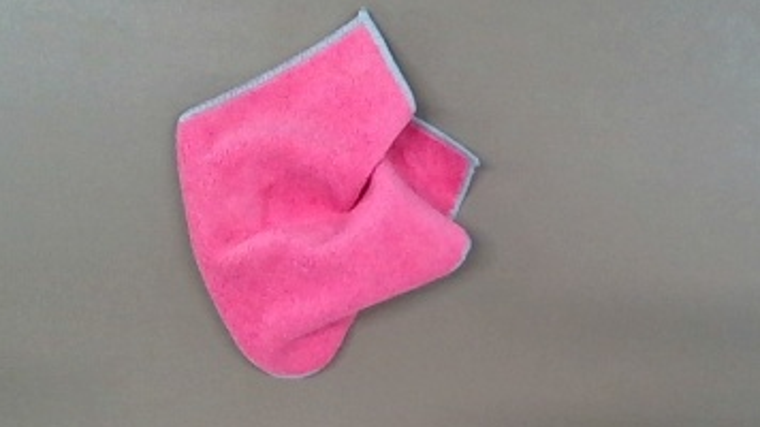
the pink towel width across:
17.3 centimetres
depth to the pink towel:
53.8 centimetres
